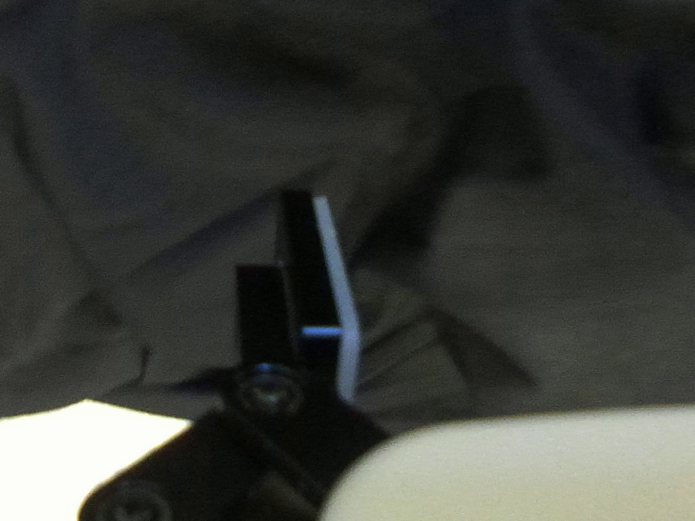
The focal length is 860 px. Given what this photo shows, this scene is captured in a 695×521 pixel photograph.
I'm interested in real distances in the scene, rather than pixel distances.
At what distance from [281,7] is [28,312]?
0.507ft

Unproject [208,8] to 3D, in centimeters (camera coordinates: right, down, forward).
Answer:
(-3.9, -7.1, 24.3)

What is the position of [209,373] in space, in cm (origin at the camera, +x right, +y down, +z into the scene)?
(-4.9, 4.0, 30.7)

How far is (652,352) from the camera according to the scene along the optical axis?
253 mm

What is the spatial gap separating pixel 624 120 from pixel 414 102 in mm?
52

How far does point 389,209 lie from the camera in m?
0.26

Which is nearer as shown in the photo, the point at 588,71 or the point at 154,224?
the point at 588,71

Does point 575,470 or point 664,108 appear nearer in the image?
point 575,470

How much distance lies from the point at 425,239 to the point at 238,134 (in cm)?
6.3

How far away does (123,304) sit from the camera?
0.30m

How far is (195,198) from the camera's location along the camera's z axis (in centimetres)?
27.3

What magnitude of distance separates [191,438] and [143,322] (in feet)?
0.66

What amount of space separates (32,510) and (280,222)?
1.086 ft

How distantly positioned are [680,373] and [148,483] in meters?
0.19

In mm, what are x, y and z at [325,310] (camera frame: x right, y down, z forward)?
(-3, 7, 117)

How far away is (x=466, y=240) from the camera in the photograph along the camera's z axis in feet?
0.85

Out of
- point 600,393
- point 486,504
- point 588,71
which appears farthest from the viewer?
point 600,393

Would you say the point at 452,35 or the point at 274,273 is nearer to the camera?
the point at 274,273

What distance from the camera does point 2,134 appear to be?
28.2 cm

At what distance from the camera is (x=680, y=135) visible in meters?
0.23

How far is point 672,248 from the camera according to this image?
0.25m

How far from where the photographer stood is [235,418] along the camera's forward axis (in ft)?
0.34

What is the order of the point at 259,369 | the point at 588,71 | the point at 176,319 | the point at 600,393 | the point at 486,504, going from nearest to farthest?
the point at 486,504 < the point at 259,369 < the point at 588,71 < the point at 600,393 < the point at 176,319
